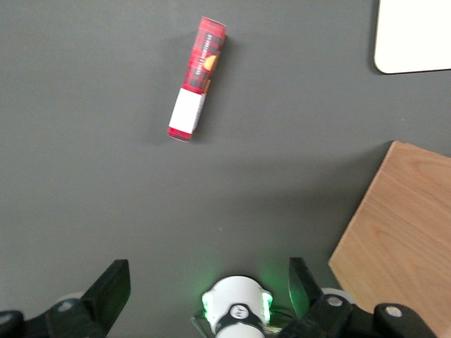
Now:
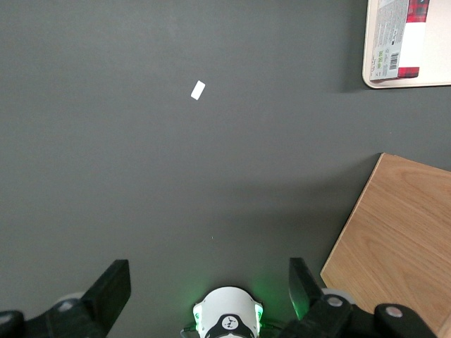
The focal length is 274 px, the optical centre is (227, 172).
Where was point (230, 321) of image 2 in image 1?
[239, 310]
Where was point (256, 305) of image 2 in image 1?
[265, 294]
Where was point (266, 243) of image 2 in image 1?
[274, 234]
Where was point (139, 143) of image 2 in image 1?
[143, 136]
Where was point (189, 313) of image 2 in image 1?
[198, 301]
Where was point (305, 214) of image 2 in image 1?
[313, 204]
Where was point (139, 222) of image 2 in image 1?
[147, 214]
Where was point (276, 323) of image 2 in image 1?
[286, 310]
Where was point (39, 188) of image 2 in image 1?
[47, 183]
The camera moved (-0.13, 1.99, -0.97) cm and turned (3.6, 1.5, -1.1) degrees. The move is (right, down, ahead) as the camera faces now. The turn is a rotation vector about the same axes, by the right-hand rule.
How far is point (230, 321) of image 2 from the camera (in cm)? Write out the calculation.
Same point in image 1: (239, 310)
Lens distortion: small
Without the rotation = (239, 310) rotated by (-3.6, -1.5, 1.1) degrees = (229, 332)
Disparity in y = 332 - 321 = 11 px
Pixels from centre = 332 - 172 = 160 px
Depth = (focal length * move down - pixels from centre * move ahead) / disparity = (274 * 1.99 - 160 * (-0.97)) / 11 = (545.26 - (-155.2)) / 11 = 700.46 / 11 = 63.7 cm
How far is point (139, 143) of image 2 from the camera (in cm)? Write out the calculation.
Same point in image 1: (143, 136)
Lens distortion: small
Without the rotation = (143, 136) rotated by (-3.6, -1.5, 1.1) degrees = (136, 151)
Disparity in y = 151 - 143 = 8 px, too small to triangulate
Depth ~ 61.7 cm
